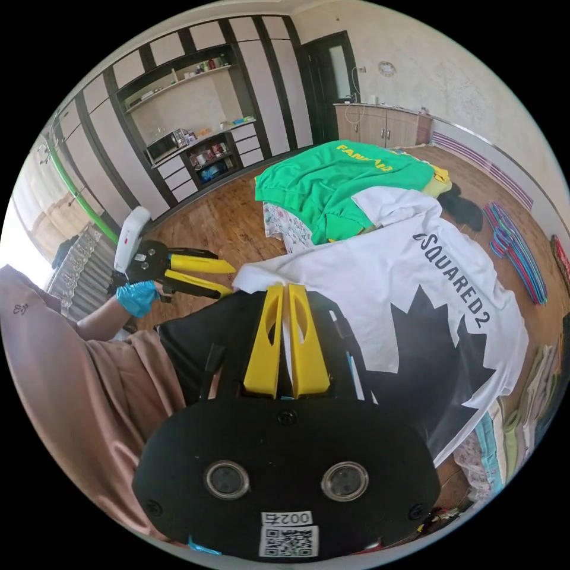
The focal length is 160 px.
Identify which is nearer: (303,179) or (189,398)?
(189,398)

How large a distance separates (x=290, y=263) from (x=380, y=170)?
626 mm

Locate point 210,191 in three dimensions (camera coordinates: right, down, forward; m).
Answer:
(-1.447, -1.799, 2.622)

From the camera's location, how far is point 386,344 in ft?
0.822

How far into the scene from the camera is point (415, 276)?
0.331 m

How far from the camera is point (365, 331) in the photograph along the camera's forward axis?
0.273m

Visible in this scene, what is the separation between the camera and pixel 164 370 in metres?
0.198

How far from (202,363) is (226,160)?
361.1 cm

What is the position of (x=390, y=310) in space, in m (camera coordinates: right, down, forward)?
(0.214, 0.049, 0.301)

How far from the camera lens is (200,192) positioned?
254.4 cm

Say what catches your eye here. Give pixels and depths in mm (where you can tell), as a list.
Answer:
- black garment [466,214]
- shirt [404,267]: 348 mm

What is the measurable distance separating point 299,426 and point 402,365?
26.4 cm

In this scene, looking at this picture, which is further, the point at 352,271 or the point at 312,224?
the point at 312,224

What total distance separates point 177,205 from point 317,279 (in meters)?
3.376

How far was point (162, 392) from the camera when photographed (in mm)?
167

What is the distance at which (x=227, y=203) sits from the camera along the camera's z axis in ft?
7.161

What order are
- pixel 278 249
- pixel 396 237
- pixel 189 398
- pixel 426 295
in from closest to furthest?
pixel 189 398
pixel 426 295
pixel 396 237
pixel 278 249

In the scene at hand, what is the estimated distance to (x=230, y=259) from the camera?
1491 mm
